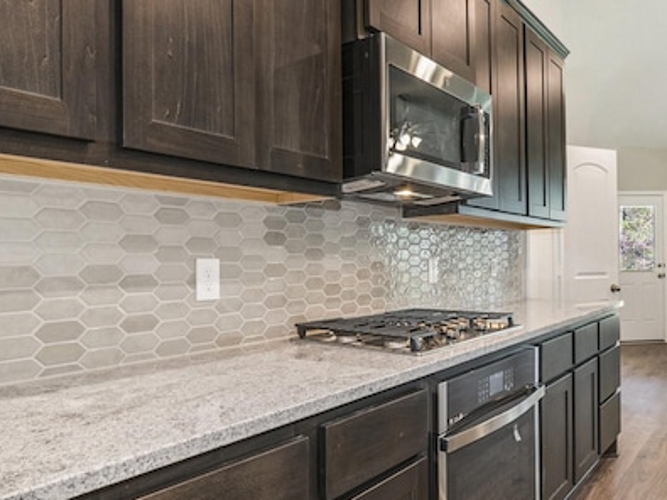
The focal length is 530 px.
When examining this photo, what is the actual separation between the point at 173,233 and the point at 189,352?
13.4 inches

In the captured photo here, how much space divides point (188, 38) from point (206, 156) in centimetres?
26

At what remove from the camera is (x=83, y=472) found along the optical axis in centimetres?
73

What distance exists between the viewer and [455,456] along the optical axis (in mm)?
1530

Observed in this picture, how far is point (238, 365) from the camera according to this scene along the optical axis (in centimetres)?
139

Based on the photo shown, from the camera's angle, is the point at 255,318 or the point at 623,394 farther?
the point at 623,394

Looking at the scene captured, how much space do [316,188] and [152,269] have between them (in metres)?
0.50

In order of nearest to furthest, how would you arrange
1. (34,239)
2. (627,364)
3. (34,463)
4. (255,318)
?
(34,463) → (34,239) → (255,318) → (627,364)

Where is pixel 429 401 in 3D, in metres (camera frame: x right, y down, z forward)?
(0.27, 0.41, 1.43)

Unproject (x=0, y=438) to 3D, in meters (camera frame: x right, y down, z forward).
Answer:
(-0.52, 0.30, 0.87)

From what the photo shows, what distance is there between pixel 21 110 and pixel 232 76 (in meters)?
0.47

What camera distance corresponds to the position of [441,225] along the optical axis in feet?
8.81

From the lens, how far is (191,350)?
1.54 meters

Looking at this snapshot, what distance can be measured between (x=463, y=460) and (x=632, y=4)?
3976mm

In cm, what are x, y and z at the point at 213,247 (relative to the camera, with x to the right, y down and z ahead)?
(-36, -1, 161)

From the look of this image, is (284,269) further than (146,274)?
Yes

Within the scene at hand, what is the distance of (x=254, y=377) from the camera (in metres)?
1.26

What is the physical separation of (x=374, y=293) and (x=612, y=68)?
4405 millimetres

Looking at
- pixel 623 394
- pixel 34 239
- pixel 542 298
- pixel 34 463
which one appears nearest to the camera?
pixel 34 463

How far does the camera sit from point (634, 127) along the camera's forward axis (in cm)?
643

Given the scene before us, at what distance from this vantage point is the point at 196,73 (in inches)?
47.3

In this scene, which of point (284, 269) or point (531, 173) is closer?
point (284, 269)

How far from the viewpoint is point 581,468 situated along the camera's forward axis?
2.49m
